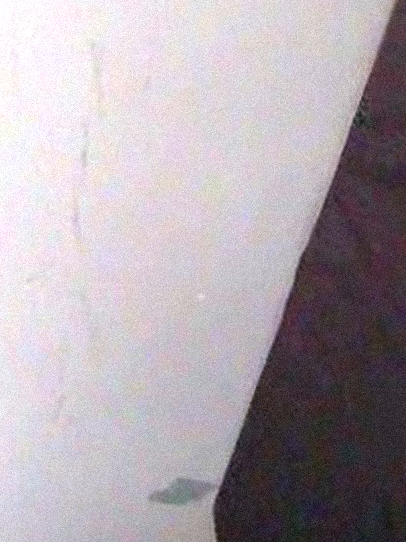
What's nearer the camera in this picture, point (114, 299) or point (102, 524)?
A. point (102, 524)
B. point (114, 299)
B.
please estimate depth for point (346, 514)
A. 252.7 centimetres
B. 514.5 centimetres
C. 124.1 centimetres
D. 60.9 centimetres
D.
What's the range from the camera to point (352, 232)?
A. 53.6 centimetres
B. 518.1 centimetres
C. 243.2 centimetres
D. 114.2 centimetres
A.
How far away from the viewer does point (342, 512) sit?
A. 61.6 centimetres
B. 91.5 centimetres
A.
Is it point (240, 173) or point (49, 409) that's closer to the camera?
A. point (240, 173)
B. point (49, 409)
A.
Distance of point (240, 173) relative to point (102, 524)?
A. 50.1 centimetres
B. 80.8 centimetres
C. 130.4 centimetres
A.
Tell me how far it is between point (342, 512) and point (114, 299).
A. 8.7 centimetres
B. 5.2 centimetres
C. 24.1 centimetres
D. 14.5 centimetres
C.
